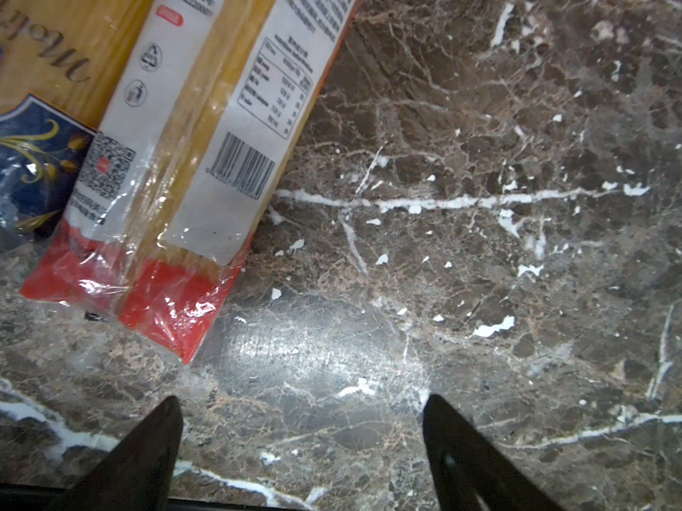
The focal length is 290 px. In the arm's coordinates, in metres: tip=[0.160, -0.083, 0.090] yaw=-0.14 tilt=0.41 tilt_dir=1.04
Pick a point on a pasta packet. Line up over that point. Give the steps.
Pasta packet: pixel (11, 70)
Where the gripper would land: (279, 323)
Offset right in the image ≈ -0.110 m
Offset up in the image ≈ 0.117 m
Image right, in the arm's axes = (cos(yaw), sin(yaw)) = (cos(-0.14), sin(-0.14)) = (0.990, -0.140)
Image up, in the arm's axes = (-sin(yaw), cos(yaw)) = (0.140, 0.990)
Move = offset right * image right + offset up * image up = -0.110 * (0.990, -0.140) + 0.117 * (0.140, 0.990) = (-0.093, 0.131) m
New position = tip + move = (0.160, -0.083) + (-0.093, 0.131) = (0.067, 0.048) m
Length of the move = sqrt((-0.093)^2 + 0.131^2) = 0.161 m
Lined up to begin with (within 0.02 m)? 0.161 >= 0.02, so no
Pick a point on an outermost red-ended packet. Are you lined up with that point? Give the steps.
Outermost red-ended packet: pixel (221, 84)
Where the gripper would land: (279, 323)
Offset right in the image ≈ -0.027 m
Offset up in the image ≈ 0.112 m
Image right, in the arm's axes = (cos(yaw), sin(yaw)) = (cos(-0.14), sin(-0.14)) = (0.990, -0.140)
Image up, in the arm's axes = (-sin(yaw), cos(yaw)) = (0.140, 0.990)
Move = offset right * image right + offset up * image up = -0.027 * (0.990, -0.140) + 0.112 * (0.140, 0.990) = (-0.011, 0.115) m
New position = tip + move = (0.160, -0.083) + (-0.011, 0.115) = (0.149, 0.032) m
Length of the move = sqrt((-0.011)^2 + 0.115^2) = 0.116 m
Lined up (within 0.02 m)? 0.116 >= 0.02, so no
